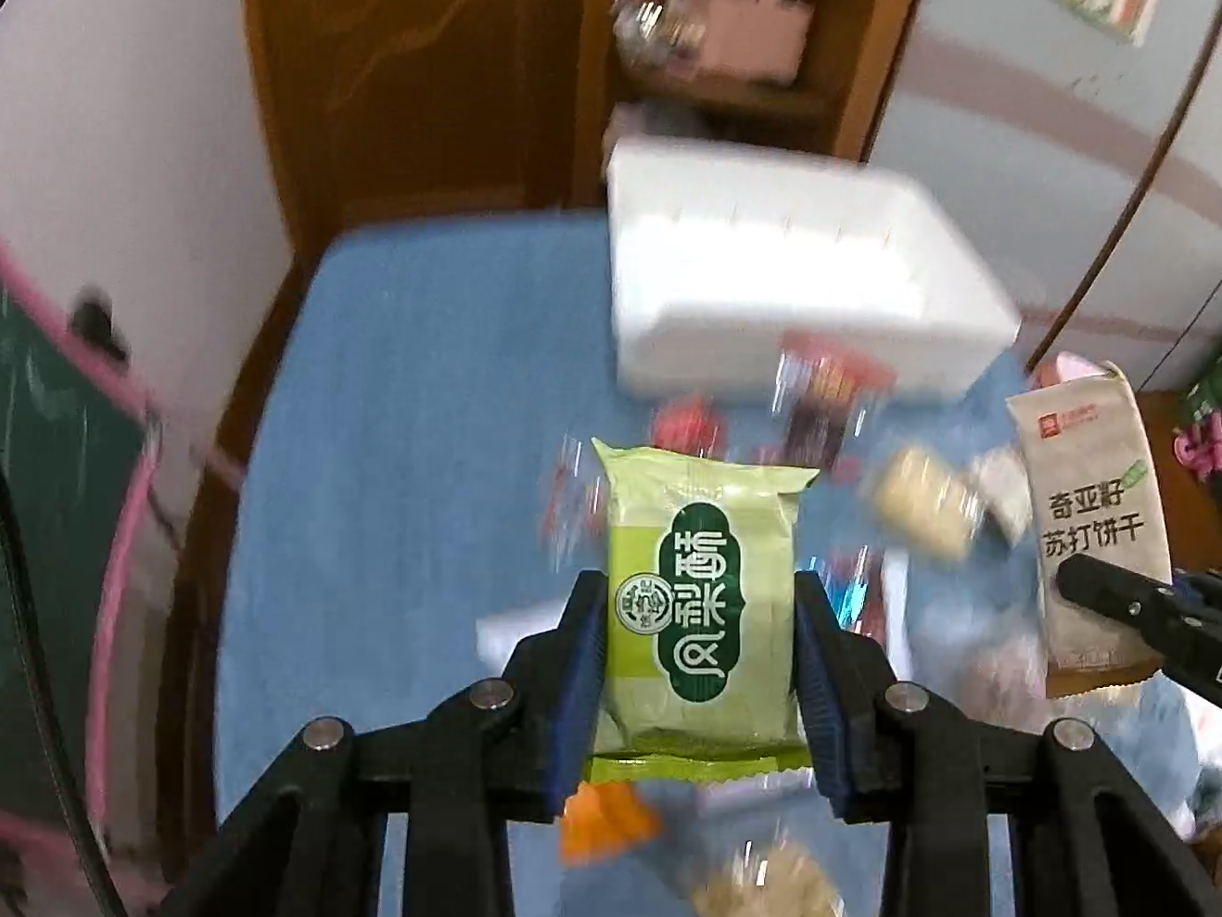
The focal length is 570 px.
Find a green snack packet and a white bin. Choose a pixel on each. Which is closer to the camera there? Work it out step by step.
Green snack packet: at (695, 701), depth ≈ 10.1 cm
White bin: at (737, 249), depth ≈ 54.3 cm
Compare the depths: 10.1 < 54.3
Answer: green snack packet
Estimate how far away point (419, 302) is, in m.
0.436
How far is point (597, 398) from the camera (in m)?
0.400
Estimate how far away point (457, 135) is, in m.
1.216
